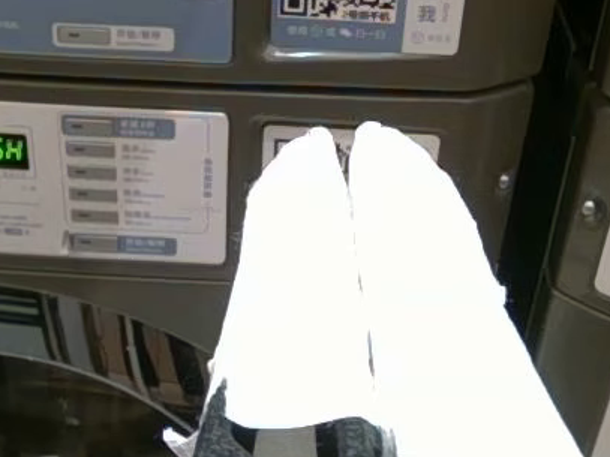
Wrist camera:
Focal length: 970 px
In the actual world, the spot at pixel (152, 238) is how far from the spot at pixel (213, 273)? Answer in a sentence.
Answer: The actual distance between the spot at pixel (152, 238) and the spot at pixel (213, 273) is close to 45 mm.
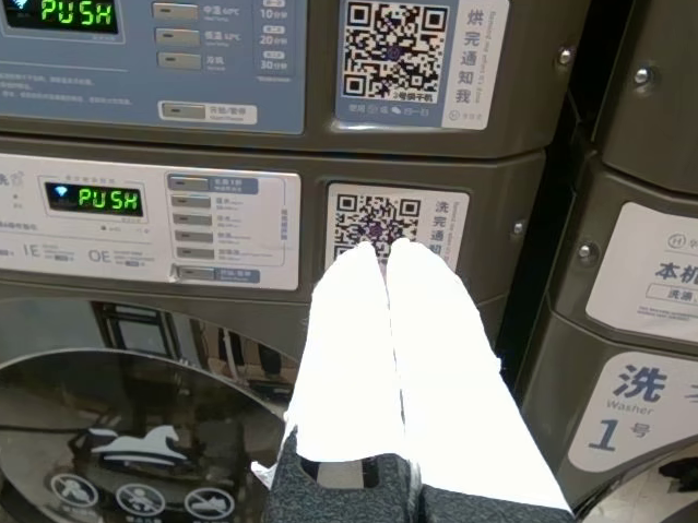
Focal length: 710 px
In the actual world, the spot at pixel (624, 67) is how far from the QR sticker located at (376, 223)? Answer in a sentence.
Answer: The actual distance between the spot at pixel (624, 67) and the QR sticker located at (376, 223) is close to 193 mm.
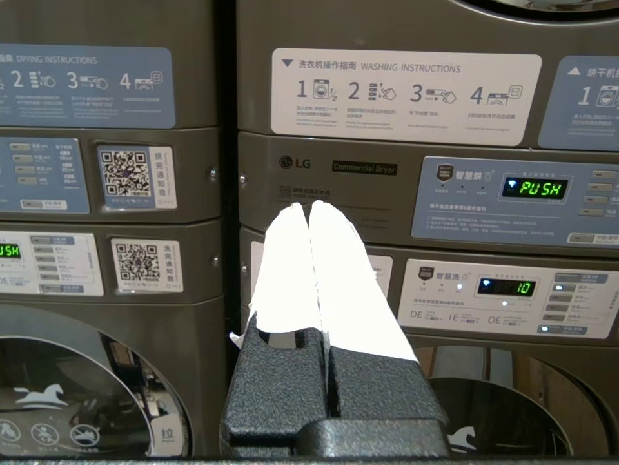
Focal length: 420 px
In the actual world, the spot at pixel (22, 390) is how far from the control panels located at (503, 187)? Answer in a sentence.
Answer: The actual distance between the spot at pixel (22, 390) and the control panels located at (503, 187) is close to 838 mm.
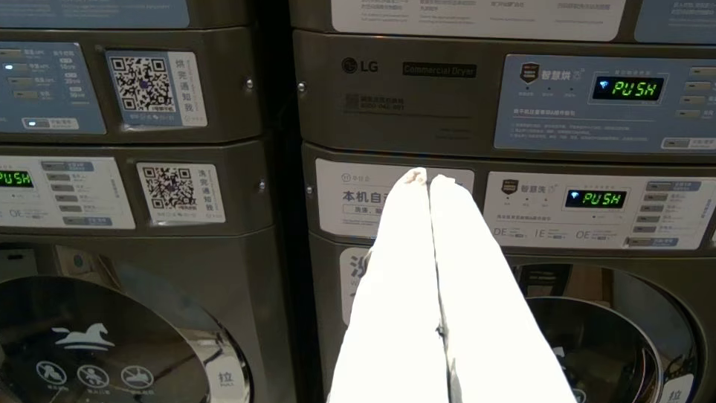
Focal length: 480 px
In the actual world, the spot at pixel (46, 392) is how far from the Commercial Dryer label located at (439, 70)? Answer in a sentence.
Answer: The actual distance between the spot at pixel (46, 392) and the Commercial Dryer label located at (439, 70) is close to 892 mm.
